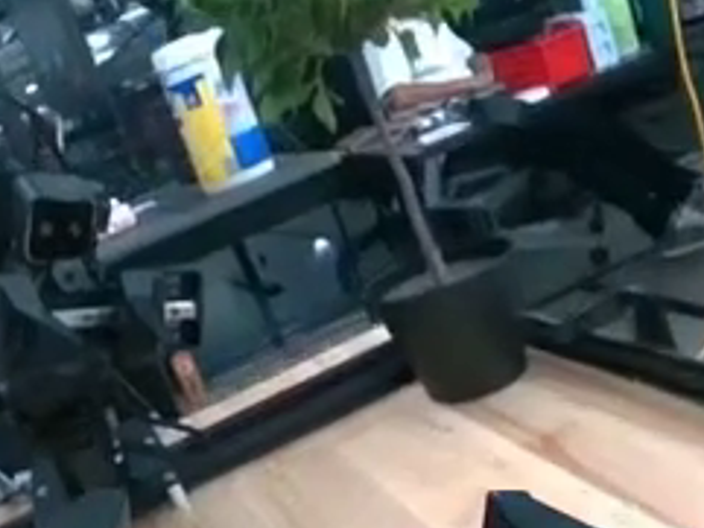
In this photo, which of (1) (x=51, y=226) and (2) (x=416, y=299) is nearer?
(1) (x=51, y=226)

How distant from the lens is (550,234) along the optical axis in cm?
366.8

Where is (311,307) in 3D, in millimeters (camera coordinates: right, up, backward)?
(-181, -185, -3912)

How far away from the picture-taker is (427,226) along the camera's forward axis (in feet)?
2.631

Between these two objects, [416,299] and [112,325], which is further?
[416,299]

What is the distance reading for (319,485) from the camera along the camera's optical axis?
0.687 m

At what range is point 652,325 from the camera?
2.427ft

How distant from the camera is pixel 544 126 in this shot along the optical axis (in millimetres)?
2559

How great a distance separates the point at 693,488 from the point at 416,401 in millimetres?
288

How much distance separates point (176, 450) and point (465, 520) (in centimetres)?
31.7

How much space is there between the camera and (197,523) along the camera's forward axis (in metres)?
0.698

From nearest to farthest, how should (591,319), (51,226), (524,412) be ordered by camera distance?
(51,226)
(524,412)
(591,319)

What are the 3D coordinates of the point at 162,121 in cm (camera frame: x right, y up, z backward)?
(-29.0, 21.4, -142.9)

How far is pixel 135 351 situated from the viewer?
563 millimetres

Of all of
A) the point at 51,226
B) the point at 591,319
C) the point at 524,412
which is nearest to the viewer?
the point at 51,226

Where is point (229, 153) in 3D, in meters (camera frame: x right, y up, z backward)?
(-0.174, 0.152, -1.319)

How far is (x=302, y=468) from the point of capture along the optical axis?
726mm

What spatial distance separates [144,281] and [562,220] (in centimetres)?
322.1

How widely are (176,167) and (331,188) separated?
0.306 metres

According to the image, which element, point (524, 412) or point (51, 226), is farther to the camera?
point (524, 412)

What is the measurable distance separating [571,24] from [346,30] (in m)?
2.023

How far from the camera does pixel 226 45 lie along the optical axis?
715 mm

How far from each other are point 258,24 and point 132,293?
22.1cm
